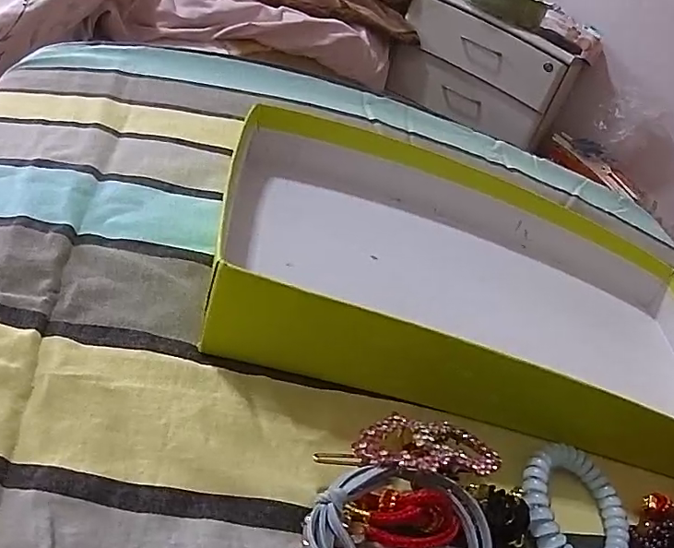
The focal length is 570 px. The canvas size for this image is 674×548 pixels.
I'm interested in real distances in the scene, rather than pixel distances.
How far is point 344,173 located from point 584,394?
166mm

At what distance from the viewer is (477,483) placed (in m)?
0.17

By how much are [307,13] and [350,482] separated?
1.16 metres

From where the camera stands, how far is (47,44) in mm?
598

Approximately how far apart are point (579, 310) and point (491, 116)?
113.0cm

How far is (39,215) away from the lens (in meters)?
0.20

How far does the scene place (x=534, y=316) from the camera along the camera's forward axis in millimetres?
263

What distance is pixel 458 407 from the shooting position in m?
0.19

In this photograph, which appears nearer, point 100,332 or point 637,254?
point 100,332

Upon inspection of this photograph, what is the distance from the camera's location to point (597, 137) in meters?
1.55

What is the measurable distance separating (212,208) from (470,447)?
0.14 m

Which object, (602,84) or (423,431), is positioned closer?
(423,431)

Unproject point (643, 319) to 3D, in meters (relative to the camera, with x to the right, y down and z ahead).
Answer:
(0.196, 0.015, 0.327)

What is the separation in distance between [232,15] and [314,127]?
770 mm

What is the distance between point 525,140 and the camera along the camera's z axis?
130.3 centimetres

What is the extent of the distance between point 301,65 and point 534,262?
911 millimetres

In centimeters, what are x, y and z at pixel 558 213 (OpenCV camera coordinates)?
(12.9, -4.2, 31.6)

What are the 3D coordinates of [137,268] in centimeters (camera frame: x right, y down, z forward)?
(-6.9, -0.4, 19.2)

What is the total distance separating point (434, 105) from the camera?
1.37 metres

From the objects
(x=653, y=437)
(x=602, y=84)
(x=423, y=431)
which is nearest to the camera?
(x=423, y=431)

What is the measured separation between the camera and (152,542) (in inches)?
4.65

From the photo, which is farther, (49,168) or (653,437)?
(49,168)

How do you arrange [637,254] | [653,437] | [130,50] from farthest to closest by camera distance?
[130,50] → [637,254] → [653,437]
